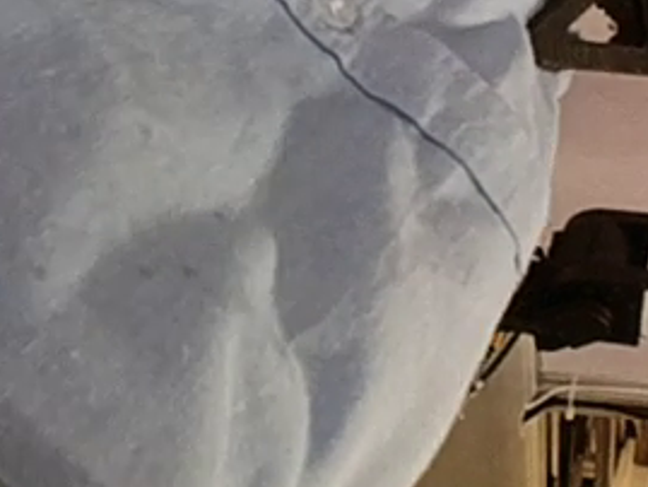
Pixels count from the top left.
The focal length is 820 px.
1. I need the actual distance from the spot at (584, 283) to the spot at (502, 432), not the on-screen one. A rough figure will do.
11 in.
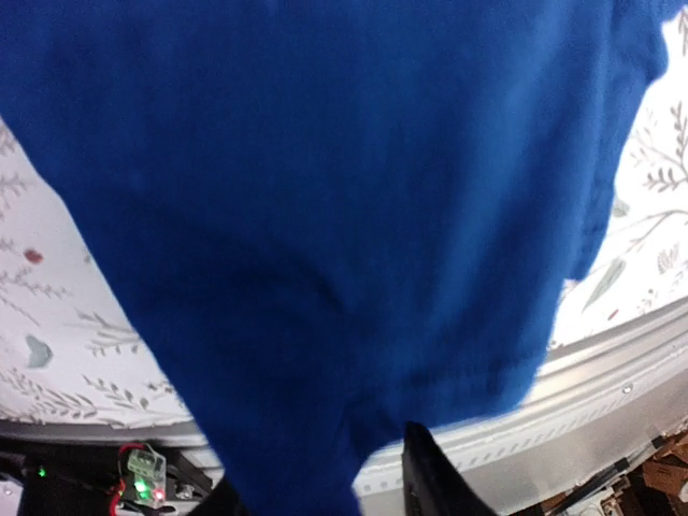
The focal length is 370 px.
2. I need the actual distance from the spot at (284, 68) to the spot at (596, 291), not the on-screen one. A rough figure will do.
6 in.
